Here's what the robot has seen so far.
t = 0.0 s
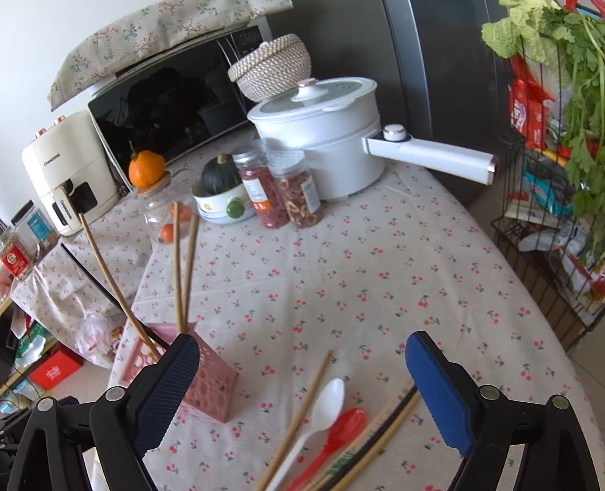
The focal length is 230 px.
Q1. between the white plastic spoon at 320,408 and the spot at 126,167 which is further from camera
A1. The spot at 126,167.

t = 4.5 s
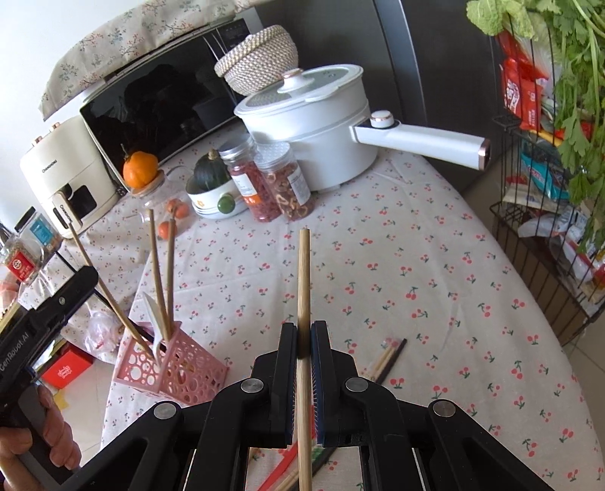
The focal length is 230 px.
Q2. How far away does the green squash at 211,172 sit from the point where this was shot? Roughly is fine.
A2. 494 mm.

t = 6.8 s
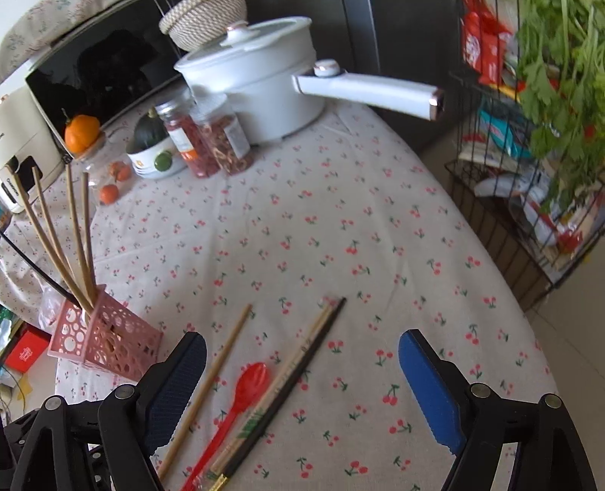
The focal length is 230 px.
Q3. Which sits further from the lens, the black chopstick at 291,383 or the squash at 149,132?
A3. The squash.

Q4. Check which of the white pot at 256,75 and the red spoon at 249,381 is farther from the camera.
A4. The white pot.

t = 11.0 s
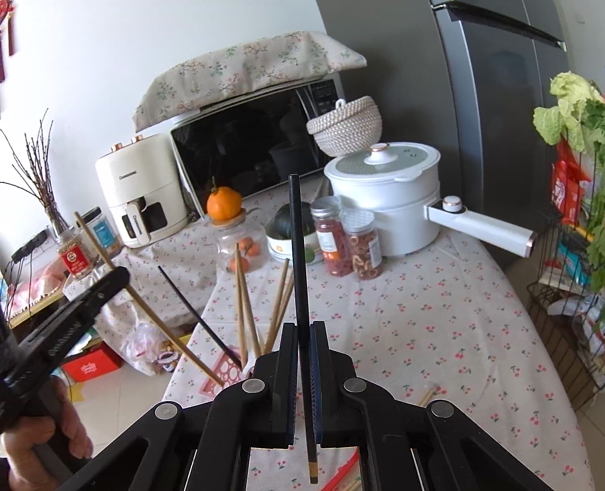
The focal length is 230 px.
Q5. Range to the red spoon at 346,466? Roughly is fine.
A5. 244 mm.

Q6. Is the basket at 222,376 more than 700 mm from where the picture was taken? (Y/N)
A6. N.

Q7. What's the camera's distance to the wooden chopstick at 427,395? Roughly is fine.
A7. 295 mm.

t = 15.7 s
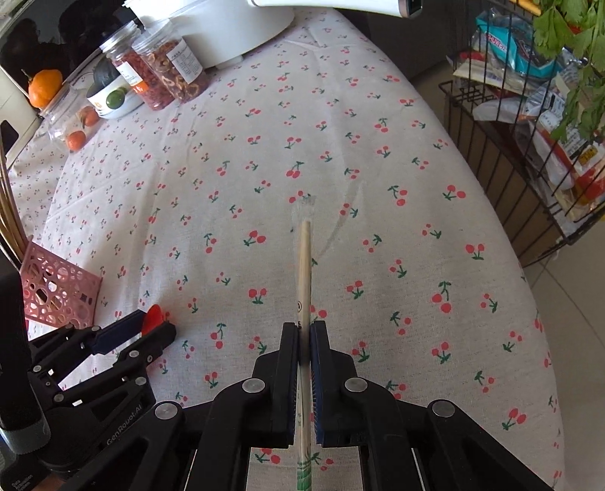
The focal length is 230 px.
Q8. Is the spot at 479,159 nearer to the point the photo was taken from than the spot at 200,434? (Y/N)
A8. N.

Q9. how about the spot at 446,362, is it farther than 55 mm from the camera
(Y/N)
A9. Y.

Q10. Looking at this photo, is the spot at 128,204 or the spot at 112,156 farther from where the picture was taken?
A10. The spot at 112,156.

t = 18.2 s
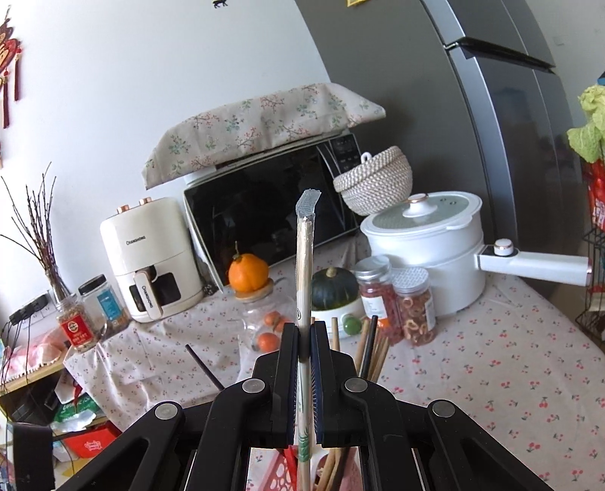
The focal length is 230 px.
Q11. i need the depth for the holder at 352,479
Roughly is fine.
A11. 169 mm.

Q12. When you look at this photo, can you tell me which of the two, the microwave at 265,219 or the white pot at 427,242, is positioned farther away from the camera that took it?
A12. The microwave.

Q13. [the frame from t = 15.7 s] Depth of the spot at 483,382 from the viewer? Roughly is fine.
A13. 123 mm.

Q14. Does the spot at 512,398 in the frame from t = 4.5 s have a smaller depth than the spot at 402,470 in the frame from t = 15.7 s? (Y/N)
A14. N.

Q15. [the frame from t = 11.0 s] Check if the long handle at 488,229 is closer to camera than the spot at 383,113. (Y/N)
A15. Y.

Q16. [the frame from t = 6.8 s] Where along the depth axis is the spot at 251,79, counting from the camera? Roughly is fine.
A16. 332 mm.

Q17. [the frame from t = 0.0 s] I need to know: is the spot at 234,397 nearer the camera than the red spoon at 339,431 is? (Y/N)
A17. N.

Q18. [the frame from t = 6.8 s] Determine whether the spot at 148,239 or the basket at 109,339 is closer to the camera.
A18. The basket at 109,339.

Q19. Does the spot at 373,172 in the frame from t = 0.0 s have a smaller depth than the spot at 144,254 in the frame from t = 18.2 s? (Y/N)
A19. Y.

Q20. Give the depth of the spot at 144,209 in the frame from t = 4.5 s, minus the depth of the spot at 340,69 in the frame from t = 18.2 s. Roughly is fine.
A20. -329 mm.

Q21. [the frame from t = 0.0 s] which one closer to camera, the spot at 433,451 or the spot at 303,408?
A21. The spot at 433,451.

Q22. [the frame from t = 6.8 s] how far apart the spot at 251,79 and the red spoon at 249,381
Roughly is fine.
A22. 376 mm.

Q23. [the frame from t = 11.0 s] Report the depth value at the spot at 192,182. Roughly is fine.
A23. 648 mm.

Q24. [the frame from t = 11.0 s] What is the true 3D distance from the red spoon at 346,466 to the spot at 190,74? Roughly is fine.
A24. 778 mm.

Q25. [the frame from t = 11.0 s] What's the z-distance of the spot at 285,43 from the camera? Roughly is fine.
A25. 552 mm.

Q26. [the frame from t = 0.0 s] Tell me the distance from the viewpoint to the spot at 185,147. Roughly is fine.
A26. 604 mm.

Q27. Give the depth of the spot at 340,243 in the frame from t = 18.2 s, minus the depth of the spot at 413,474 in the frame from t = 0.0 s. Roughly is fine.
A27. 591 mm.

